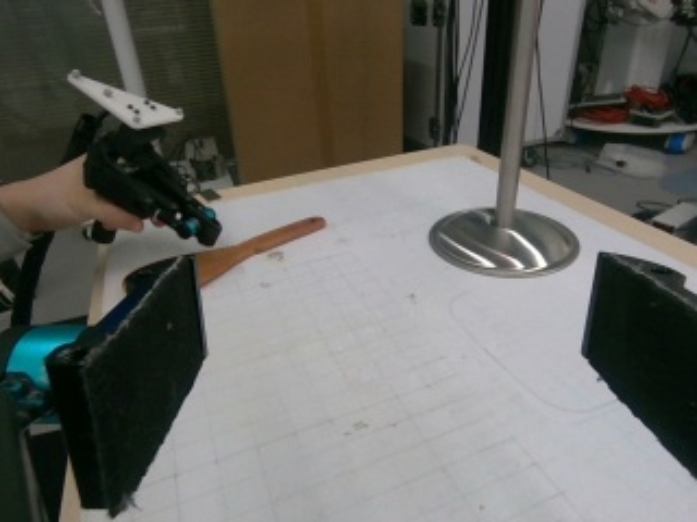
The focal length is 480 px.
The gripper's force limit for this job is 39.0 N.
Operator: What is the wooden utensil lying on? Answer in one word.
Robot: Table
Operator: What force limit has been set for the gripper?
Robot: The gripper's force limit is set to 39.0 N.
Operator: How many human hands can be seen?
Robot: Just one
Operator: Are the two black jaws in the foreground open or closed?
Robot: Open, spread apart
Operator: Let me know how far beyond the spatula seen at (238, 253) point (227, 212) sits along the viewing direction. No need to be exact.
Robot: Around 11 cm, I think.
